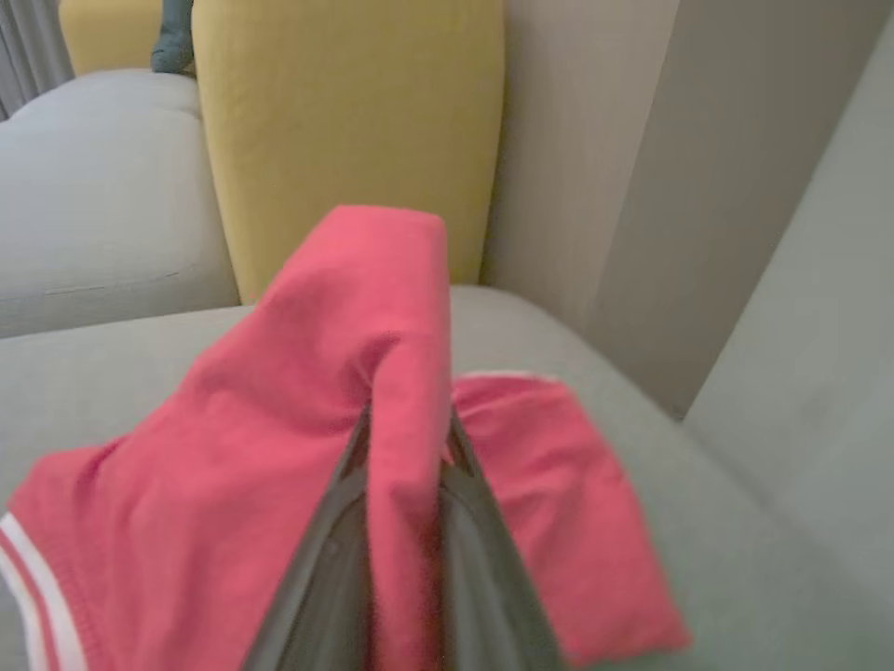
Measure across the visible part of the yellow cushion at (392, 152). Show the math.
Physical span ≈ 30.8 cm
Opposite edges: (208, 152), (499, 152)
Span in pixels = 499 - 208 = 291 px
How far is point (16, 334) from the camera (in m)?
0.488
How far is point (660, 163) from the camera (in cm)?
38.0
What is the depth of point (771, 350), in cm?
53.3
